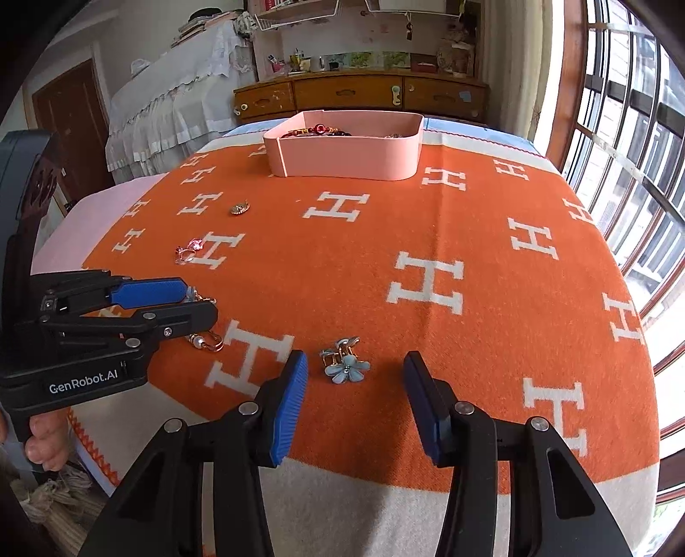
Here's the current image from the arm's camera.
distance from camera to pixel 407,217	25.3 cm
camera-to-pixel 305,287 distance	20.4 cm
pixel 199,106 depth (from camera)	113.9 cm
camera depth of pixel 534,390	13.5 cm
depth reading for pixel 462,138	41.5 cm
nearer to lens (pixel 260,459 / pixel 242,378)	Pixel 260,459
